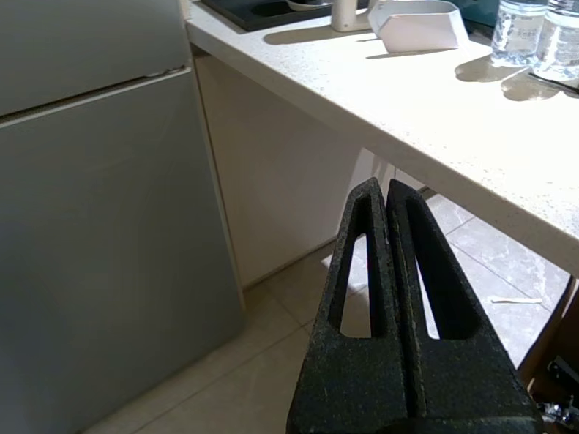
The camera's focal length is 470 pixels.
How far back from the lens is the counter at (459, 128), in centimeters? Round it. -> Approx. 54 cm.
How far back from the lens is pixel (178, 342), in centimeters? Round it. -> Approx. 124 cm.
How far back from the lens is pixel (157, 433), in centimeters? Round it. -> Approx. 119 cm.
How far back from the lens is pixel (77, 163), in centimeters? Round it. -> Approx. 84 cm.
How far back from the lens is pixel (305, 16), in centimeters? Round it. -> Approx. 88 cm.
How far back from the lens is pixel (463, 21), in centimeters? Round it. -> Approx. 80 cm.
